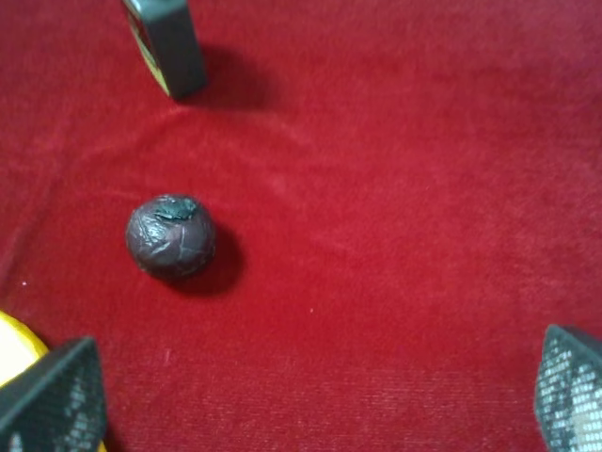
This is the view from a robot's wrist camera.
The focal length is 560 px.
### What depth would a depth sensor at the camera report for the point at (75,171)? Answer in inches.
17.3 in

### Estimate the distance that separates the ball at pixel (169,237) and the point at (98,308). Answer in inches.
3.3 in

### What's the camera's distance to the point at (586,281)? Answer in inches.
15.9 in

